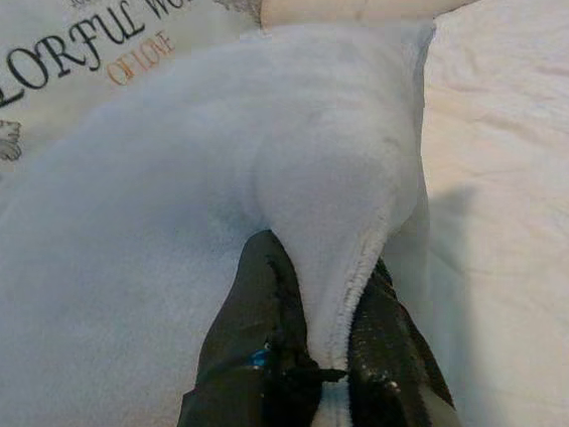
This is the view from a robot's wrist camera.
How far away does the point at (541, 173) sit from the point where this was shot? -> 40.1 cm.
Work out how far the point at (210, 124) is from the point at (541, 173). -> 37.9 cm.
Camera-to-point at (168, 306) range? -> 9.8 cm.
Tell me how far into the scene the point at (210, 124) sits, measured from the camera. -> 13.4 cm.
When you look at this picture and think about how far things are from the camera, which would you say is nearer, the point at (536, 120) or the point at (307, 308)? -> The point at (307, 308).
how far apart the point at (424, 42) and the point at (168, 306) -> 18.3 cm.
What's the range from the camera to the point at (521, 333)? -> 28.5 cm.
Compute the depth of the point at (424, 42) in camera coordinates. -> 20.9 cm.
